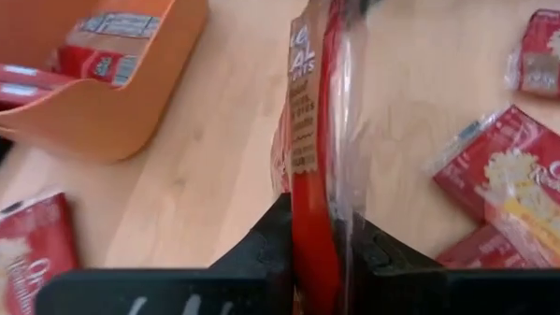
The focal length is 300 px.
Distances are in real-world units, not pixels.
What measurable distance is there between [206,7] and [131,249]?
10.42 inches

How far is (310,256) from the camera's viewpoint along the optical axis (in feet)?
0.247

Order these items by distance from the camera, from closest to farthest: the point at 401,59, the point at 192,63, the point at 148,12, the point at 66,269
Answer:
the point at 66,269, the point at 401,59, the point at 192,63, the point at 148,12

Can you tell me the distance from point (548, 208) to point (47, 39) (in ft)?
1.644

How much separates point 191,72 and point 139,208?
0.156 m

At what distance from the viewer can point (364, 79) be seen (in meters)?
0.306

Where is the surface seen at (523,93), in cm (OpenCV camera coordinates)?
(22.7, -6.0, 27.9)

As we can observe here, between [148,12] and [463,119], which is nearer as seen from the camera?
[463,119]

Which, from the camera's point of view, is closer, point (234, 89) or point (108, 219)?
point (108, 219)

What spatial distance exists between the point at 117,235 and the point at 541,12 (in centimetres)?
46.3

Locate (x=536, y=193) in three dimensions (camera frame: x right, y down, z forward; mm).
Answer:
(197, 27, 230)

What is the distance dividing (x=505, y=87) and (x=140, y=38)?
1.239 feet

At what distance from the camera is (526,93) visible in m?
0.279

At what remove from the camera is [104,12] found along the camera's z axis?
0.372 m

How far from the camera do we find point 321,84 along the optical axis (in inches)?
3.08

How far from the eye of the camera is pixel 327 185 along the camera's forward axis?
0.241 ft

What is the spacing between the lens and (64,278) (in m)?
0.035

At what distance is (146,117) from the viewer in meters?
0.272

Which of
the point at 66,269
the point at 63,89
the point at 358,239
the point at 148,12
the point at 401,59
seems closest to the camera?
the point at 358,239

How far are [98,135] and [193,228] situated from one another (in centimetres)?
10.6

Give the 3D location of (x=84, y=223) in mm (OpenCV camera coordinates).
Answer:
(-178, 60, 273)

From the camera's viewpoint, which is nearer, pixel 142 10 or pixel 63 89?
pixel 63 89

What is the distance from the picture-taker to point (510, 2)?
1.073 feet
